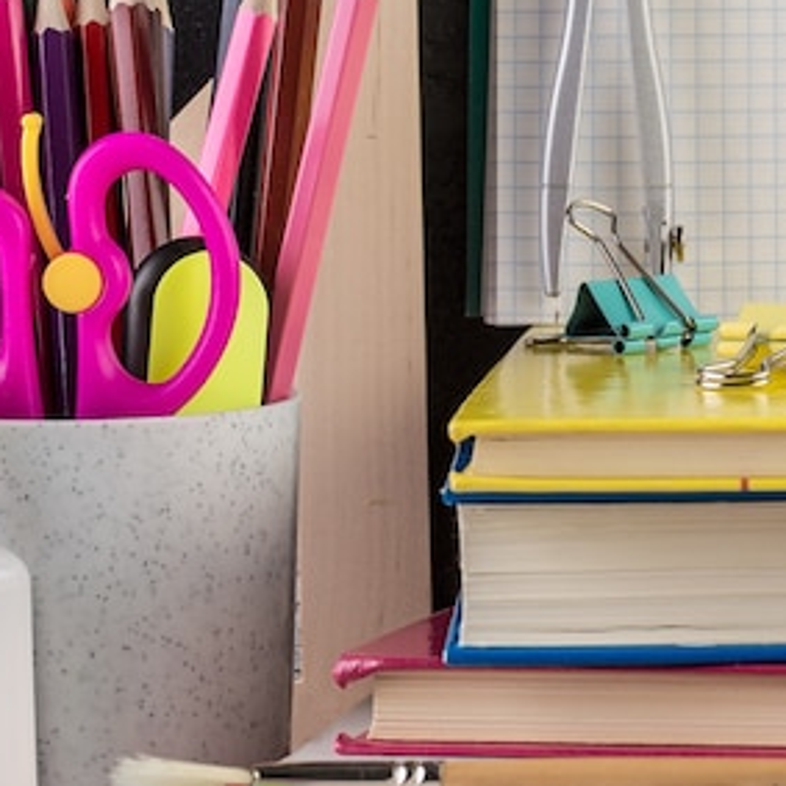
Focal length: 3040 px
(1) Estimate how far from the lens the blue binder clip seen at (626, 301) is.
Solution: 0.849 m
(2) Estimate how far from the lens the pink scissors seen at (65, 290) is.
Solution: 0.697 m
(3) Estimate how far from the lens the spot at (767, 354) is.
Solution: 0.774 m
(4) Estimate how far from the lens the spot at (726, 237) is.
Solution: 0.925 m
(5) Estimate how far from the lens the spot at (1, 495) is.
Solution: 0.709 m
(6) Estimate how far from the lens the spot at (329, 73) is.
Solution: 0.751 m
